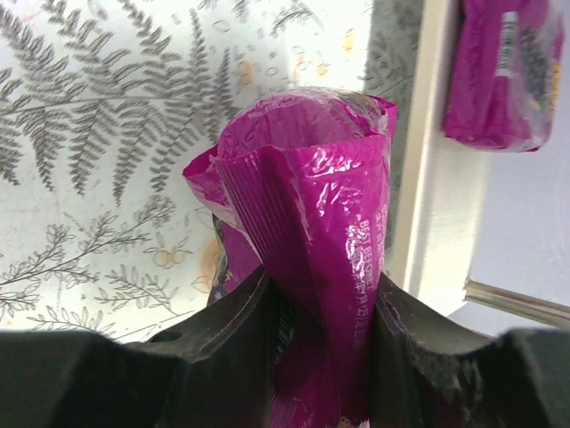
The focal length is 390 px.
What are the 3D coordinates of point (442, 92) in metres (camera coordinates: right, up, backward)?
(0.130, 0.101, -0.308)

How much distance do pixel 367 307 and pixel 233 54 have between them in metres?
0.189

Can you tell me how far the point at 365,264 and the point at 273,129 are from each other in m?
0.047

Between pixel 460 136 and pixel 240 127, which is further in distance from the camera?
pixel 460 136

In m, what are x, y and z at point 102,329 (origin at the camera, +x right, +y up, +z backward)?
(-0.094, -0.060, -0.208)

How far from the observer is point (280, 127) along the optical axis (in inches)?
4.49

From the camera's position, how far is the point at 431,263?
356 millimetres

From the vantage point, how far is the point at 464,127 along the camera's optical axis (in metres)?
0.297

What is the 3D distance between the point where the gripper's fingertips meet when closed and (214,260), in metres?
0.120

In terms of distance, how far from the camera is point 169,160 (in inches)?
8.63

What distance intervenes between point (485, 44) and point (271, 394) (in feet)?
0.962

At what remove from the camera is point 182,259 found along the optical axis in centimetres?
23.5

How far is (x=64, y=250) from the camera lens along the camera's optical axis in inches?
7.43

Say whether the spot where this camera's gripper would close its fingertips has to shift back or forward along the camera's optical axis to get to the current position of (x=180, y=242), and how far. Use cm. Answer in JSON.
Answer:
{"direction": "forward", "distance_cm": 8.4}

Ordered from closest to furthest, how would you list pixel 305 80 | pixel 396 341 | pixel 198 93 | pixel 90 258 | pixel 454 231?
pixel 396 341 → pixel 90 258 → pixel 198 93 → pixel 305 80 → pixel 454 231

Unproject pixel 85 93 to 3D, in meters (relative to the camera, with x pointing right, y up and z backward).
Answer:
(-0.091, 0.055, -0.184)

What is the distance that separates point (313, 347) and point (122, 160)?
13.9 cm

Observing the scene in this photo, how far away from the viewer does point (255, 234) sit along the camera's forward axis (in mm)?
111

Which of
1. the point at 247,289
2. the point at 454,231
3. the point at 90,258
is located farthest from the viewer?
the point at 454,231

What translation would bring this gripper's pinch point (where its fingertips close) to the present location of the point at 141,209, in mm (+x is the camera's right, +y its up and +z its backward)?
(-89, 23, -64)

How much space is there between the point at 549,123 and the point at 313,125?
0.356 metres

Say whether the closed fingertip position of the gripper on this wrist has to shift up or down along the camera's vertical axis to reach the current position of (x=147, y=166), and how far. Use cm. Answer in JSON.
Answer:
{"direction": "up", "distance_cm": 4.5}

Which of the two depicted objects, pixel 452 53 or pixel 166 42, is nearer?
pixel 166 42

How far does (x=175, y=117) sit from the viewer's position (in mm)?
218

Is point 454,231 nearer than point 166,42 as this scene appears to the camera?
No

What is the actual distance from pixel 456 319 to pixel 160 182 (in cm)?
54.7

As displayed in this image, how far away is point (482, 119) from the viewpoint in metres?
0.283
